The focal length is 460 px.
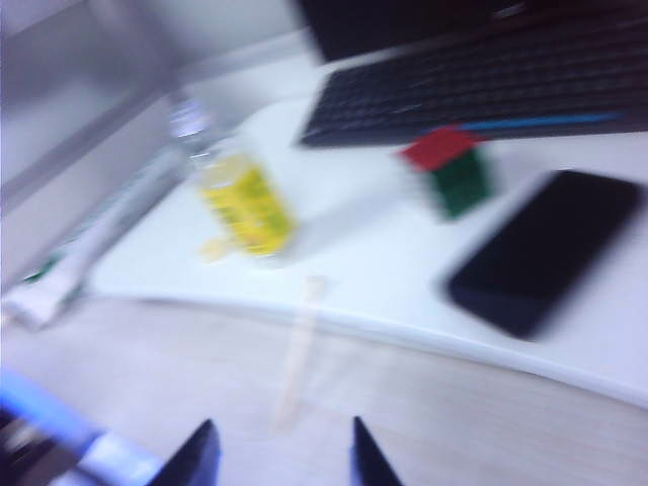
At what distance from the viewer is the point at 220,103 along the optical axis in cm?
95.2

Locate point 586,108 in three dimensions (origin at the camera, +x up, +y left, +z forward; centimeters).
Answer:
(12.0, -23.3, 42.0)

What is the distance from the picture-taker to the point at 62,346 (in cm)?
62.5

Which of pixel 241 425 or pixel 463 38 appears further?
pixel 463 38

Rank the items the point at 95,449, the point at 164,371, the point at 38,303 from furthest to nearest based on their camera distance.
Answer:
the point at 38,303 → the point at 164,371 → the point at 95,449

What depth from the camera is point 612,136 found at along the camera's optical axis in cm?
40.8

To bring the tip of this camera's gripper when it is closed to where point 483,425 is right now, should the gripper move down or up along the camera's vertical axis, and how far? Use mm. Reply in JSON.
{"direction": "down", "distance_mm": 93}

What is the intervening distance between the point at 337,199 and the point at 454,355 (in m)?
0.223

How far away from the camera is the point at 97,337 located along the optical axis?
1.997 feet

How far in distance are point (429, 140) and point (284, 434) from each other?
11.29 inches

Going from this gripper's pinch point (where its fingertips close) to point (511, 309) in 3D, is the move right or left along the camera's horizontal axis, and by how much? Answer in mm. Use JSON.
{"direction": "right", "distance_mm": 130}

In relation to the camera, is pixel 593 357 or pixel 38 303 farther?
pixel 38 303

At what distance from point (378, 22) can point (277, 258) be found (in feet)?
1.075

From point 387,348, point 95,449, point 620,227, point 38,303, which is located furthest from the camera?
point 38,303

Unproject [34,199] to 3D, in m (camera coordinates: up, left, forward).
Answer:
(0.068, 0.481, 0.755)

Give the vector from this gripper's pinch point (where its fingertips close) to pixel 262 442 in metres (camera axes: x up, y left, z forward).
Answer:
(-0.133, 0.048, 0.295)

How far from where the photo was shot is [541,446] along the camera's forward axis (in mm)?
303

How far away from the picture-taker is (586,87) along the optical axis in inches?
16.92

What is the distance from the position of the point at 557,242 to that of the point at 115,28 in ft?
2.922

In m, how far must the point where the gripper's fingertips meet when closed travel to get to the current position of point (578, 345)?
0.247

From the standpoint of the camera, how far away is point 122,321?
616 millimetres

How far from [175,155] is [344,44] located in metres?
0.404

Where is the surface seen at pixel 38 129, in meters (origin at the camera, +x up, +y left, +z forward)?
(0.190, 0.491, 0.781)

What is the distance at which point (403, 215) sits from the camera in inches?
17.72

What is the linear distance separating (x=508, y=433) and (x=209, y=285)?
323 mm

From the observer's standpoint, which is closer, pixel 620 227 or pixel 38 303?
pixel 620 227

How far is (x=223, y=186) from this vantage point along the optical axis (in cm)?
40.5
